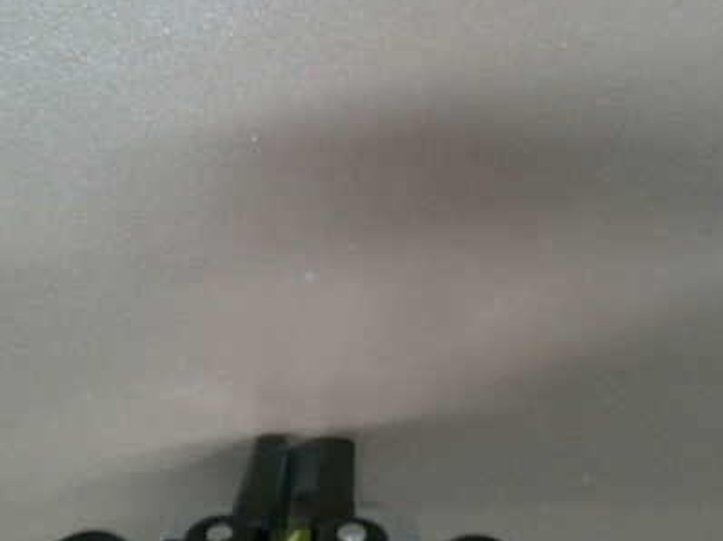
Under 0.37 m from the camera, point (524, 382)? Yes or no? yes
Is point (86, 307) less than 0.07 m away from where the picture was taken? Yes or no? no
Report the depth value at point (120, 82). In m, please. about 0.139 m
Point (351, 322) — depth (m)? about 0.151 m
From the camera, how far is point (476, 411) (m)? about 0.157 m
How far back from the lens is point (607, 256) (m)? about 0.147 m
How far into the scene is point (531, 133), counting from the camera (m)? about 0.141 m
